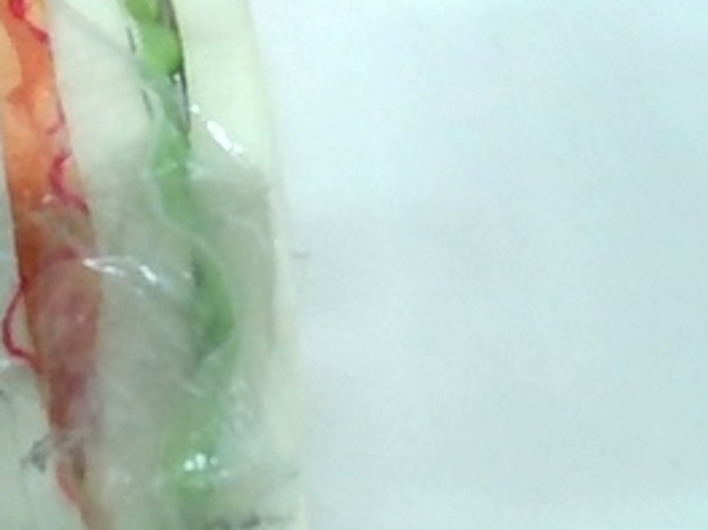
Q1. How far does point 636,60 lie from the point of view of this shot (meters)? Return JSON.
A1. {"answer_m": 0.301}

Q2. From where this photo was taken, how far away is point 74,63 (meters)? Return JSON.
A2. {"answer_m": 0.129}

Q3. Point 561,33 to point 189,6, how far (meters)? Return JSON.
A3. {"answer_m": 0.181}

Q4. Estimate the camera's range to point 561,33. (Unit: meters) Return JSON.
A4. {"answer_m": 0.298}

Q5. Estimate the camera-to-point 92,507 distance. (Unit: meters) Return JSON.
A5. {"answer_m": 0.113}

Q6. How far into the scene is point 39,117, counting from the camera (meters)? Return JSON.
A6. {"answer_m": 0.126}

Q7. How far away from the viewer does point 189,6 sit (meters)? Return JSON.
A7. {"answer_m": 0.139}

